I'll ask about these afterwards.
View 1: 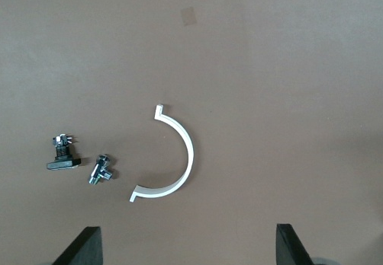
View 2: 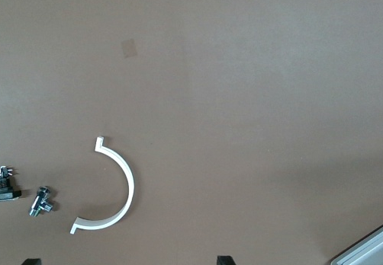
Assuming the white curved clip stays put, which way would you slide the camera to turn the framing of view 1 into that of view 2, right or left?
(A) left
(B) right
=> B
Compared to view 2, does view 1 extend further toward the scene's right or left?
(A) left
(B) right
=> A
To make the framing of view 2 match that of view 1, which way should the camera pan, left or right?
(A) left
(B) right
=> A
